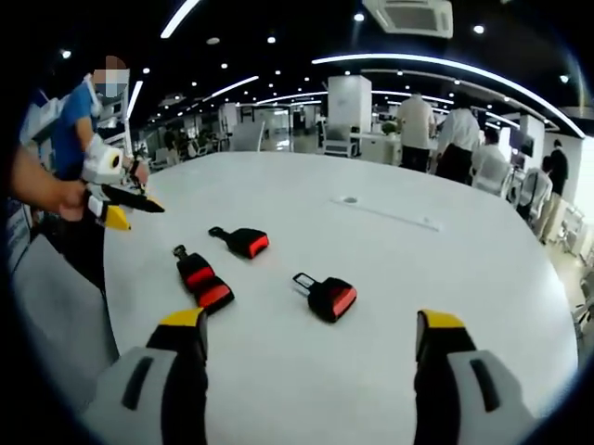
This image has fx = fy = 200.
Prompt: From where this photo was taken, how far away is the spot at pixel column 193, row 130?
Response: 5.203 m

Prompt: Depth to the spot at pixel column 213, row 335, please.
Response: 0.194 m

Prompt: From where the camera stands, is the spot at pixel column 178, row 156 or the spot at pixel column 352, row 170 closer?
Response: the spot at pixel column 352, row 170

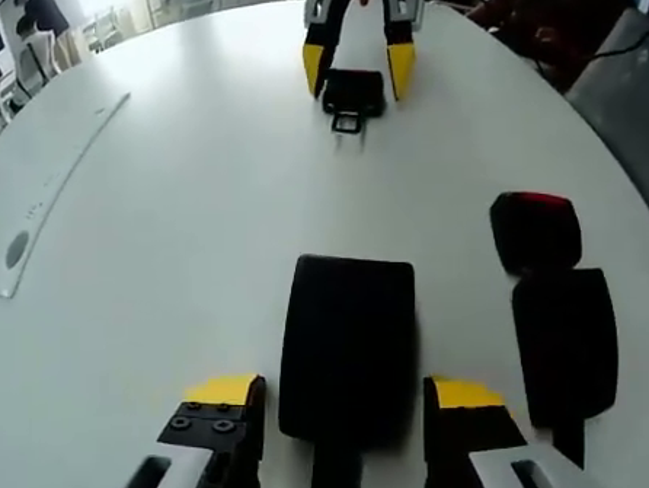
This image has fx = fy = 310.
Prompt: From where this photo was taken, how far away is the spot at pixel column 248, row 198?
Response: 0.194 m

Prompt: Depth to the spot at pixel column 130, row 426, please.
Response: 0.117 m

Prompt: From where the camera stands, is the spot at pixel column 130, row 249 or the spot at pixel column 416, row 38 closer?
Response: the spot at pixel column 130, row 249

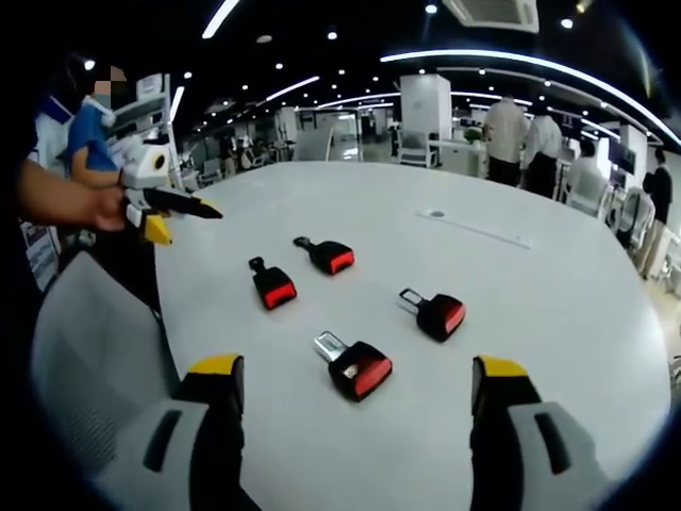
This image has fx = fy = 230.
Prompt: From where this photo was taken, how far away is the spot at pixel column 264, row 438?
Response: 0.148 m

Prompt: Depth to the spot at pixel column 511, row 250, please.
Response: 0.366 m

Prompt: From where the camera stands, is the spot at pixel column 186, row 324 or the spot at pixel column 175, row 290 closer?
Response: the spot at pixel column 186, row 324

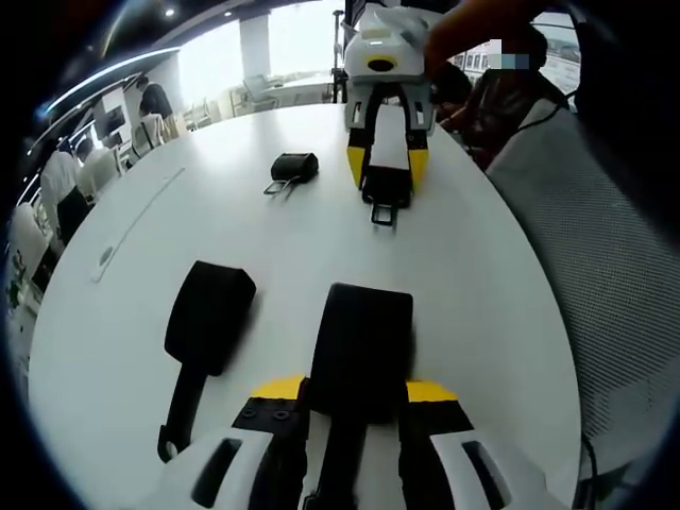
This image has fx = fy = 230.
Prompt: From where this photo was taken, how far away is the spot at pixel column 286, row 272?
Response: 0.163 m

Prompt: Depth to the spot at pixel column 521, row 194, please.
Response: 0.224 m

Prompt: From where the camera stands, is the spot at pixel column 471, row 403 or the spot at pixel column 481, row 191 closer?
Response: the spot at pixel column 471, row 403

